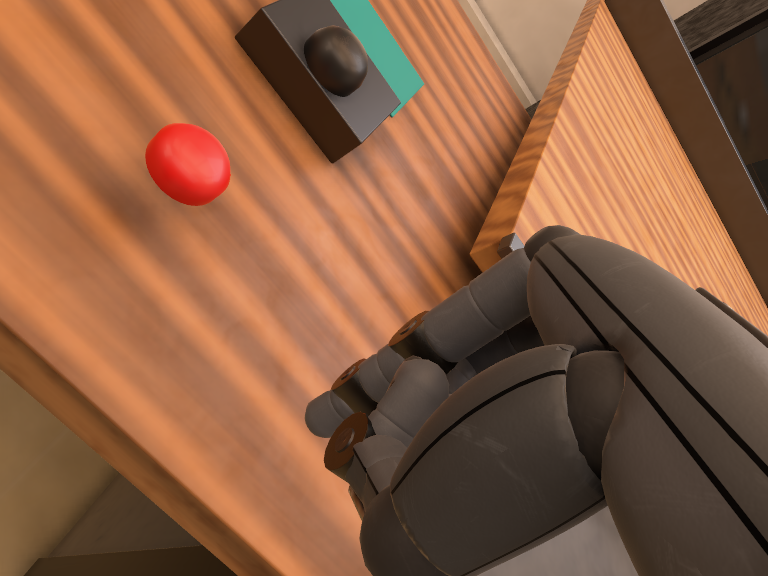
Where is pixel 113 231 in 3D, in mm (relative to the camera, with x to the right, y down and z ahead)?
(-160, -33, 333)

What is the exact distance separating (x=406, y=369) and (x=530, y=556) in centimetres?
42.9

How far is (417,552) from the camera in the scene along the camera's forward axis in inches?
3.43

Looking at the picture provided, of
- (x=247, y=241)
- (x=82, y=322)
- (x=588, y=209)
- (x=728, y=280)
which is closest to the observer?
(x=82, y=322)

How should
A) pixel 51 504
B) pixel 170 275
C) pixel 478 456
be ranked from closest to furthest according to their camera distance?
pixel 478 456 → pixel 170 275 → pixel 51 504

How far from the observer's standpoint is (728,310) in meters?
0.084

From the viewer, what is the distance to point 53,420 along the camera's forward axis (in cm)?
101.4

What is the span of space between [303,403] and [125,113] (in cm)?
22.5

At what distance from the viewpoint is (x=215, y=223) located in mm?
389

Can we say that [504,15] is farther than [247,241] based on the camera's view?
Yes

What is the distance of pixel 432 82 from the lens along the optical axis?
0.705m

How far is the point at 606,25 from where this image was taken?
123.7 centimetres

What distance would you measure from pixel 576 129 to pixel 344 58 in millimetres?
476

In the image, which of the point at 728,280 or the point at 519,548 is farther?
the point at 728,280

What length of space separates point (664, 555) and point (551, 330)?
42 mm

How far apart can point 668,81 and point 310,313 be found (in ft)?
4.270

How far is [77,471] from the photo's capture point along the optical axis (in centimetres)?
101.5

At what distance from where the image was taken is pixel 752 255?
153.6cm

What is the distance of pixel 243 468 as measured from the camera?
344mm

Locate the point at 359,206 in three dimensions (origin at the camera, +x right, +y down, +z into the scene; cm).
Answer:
(-2.2, -7.4, 51.4)

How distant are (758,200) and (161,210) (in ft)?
5.111

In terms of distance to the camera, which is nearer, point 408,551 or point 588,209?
point 408,551

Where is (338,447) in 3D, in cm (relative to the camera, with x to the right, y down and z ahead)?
(-1.0, 3.4, 12.0)
